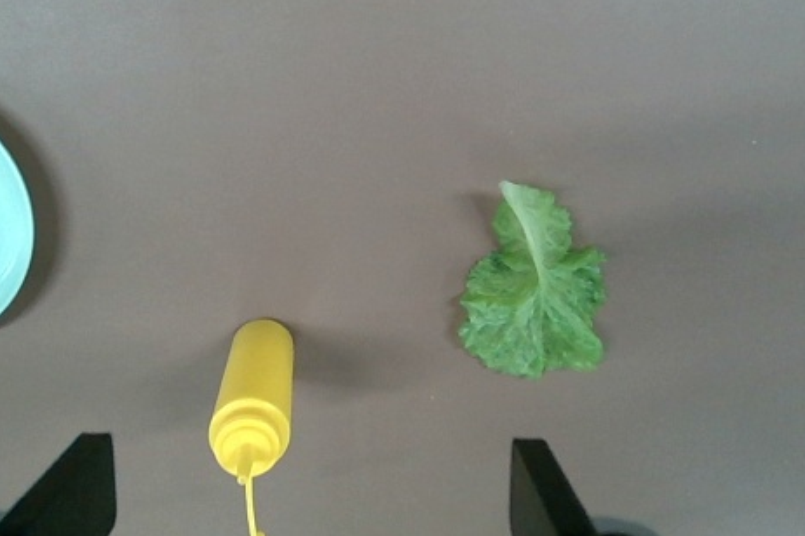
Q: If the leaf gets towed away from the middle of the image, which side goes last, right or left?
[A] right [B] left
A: B
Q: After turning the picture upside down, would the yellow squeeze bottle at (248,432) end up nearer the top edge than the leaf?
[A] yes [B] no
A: A
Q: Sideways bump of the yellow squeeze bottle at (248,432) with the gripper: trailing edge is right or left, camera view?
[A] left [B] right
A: B
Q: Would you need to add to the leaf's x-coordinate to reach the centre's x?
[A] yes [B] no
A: B
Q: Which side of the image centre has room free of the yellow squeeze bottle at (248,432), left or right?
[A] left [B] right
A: B
